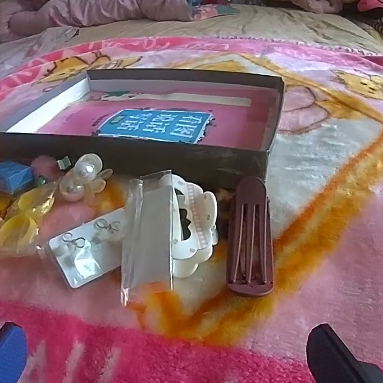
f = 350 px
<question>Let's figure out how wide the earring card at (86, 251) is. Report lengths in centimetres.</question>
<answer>5.1 cm</answer>
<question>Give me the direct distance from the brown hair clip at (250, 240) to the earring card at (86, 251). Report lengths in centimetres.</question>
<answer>11.7 cm</answer>
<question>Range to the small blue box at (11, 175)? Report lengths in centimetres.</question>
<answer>30.5 cm</answer>
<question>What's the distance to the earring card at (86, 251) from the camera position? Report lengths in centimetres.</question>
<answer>23.9 cm</answer>
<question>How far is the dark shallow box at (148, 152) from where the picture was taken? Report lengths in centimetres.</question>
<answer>29.3 cm</answer>
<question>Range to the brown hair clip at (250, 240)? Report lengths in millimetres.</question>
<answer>242 mm</answer>
